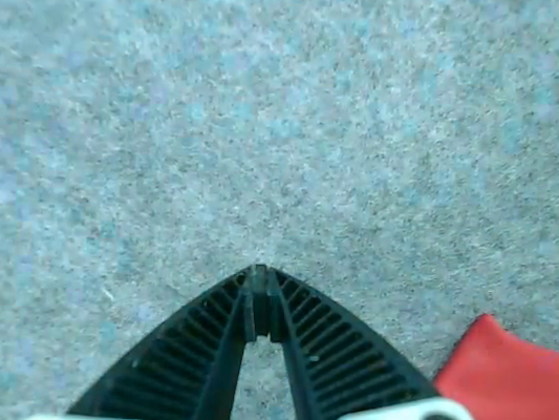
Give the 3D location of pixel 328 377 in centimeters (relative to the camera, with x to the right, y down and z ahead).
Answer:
(0.9, 3.1, 8.8)

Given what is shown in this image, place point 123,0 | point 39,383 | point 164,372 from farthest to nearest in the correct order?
1. point 39,383
2. point 123,0
3. point 164,372

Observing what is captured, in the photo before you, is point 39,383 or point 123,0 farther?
point 39,383

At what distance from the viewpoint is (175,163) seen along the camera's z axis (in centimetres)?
14.4

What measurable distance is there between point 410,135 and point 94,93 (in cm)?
9.4

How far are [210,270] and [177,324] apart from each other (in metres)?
0.048

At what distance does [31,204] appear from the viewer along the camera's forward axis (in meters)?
0.143

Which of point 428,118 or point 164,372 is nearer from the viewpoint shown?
point 164,372

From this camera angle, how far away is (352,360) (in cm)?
9.2

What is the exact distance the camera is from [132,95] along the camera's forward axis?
5.45 inches

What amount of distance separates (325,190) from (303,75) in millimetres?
35

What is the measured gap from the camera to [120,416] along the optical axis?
0.261 ft

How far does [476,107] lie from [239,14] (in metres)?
0.077

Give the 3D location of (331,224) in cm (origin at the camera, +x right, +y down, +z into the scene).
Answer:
(1.7, 0.5, 15.1)

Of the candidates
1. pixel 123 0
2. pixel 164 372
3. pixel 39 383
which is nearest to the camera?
pixel 164 372

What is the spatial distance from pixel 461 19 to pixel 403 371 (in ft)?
0.343

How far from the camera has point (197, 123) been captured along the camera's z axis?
0.464ft

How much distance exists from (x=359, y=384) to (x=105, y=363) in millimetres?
101

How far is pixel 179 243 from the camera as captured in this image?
149 mm

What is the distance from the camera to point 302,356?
95 millimetres

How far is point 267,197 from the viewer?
148mm

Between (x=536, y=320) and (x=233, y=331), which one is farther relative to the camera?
(x=536, y=320)

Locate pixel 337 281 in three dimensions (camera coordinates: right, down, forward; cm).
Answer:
(1.9, 2.3, 15.6)
